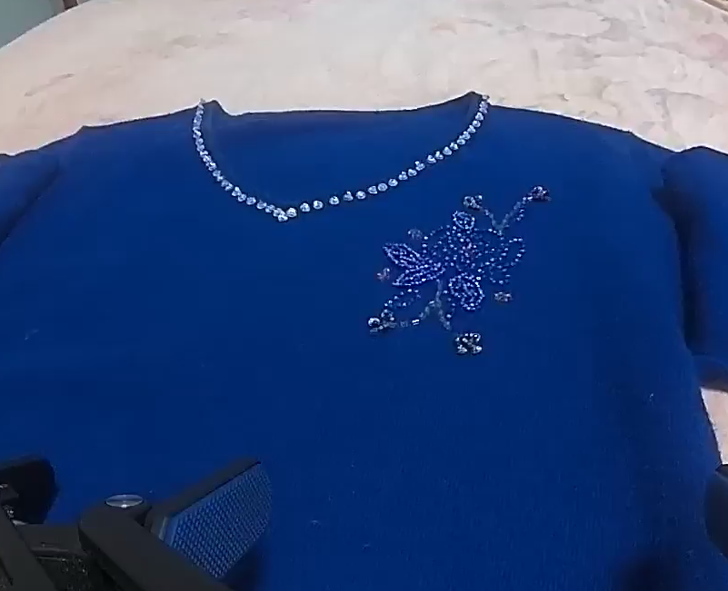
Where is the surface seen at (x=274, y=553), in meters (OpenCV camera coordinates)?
(-0.029, 0.076, 0.193)

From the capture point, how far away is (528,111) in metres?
0.39

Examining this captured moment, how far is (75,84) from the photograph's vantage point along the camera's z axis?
552mm

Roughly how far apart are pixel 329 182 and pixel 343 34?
27.6cm

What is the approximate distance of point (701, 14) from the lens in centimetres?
56.3

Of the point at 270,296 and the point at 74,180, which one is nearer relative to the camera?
the point at 270,296

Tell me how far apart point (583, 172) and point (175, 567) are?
0.30 metres

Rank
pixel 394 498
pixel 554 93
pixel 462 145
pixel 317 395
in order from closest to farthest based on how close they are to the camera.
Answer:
pixel 394 498, pixel 317 395, pixel 462 145, pixel 554 93

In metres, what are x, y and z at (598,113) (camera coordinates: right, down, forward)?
(0.146, -0.117, 0.404)

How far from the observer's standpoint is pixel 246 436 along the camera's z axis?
0.751ft

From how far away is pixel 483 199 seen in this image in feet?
1.05

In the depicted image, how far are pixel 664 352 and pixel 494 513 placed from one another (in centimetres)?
8.0

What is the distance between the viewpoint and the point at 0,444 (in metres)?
0.24

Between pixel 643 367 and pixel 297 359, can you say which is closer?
pixel 643 367

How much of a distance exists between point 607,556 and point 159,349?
0.606 feet

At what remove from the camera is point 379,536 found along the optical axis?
0.19 m

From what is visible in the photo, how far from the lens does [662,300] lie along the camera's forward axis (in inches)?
9.13

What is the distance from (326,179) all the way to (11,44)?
0.62 meters

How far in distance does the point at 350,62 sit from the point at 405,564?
41.6 centimetres

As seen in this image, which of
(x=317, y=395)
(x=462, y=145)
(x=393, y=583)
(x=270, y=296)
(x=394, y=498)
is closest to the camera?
(x=393, y=583)

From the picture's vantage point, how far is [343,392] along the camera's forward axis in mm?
237

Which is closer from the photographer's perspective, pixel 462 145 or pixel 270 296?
pixel 270 296

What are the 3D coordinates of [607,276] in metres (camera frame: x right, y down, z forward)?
(0.094, -0.008, 0.251)
